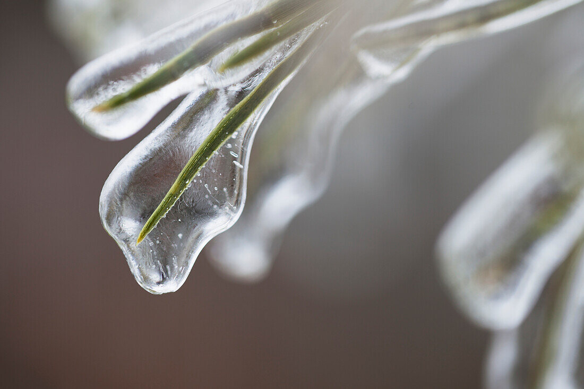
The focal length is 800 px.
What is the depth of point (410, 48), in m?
0.060
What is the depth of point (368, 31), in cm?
6.0
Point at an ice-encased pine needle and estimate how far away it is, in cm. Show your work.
Position in the image: (227, 131)
Edges: (136, 243), (313, 33)
Span in pixels = √((313 - 136)² + (243 - 33)²) = 275 px
Physical span ≈ 1.9 cm
Depth = focal length · physical span / span in pixels = 800 · 1.9 / 275 = 5.5 cm
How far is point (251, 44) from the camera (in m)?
0.054
